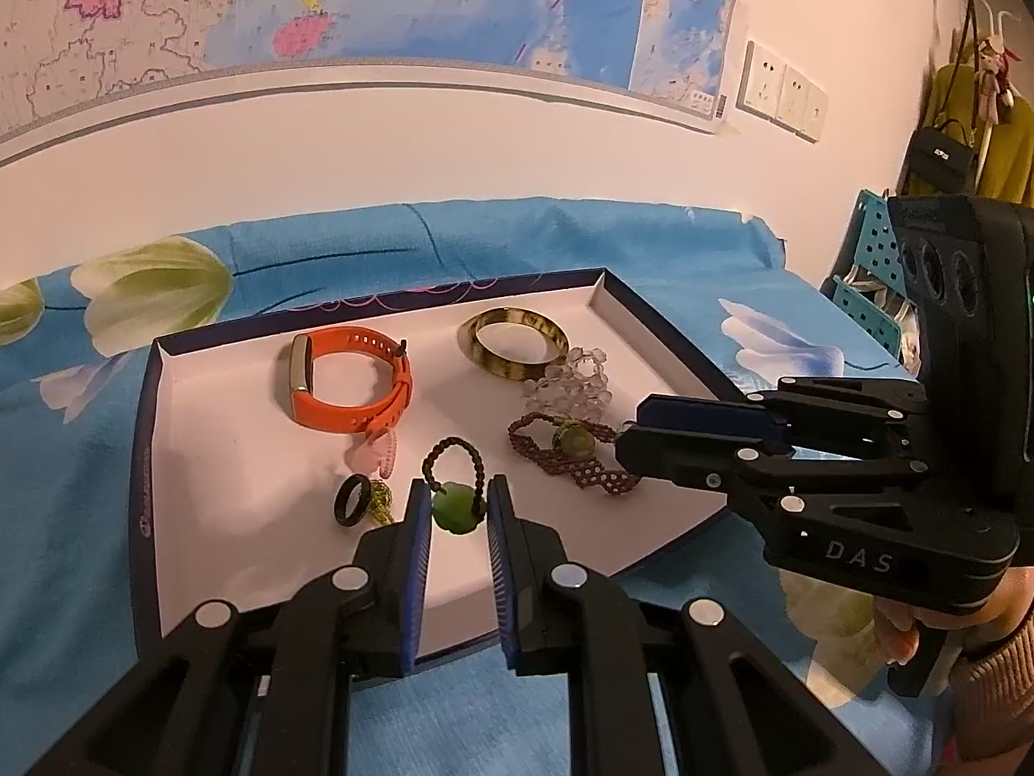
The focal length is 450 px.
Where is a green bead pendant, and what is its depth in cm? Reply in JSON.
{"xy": [453, 500], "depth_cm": 12.5}
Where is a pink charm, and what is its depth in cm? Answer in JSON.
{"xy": [371, 458], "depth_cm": 19.1}
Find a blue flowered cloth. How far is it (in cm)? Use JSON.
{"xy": [465, 755], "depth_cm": 11.1}
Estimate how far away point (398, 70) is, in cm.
25.6
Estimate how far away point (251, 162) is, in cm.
25.9
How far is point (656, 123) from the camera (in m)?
0.356
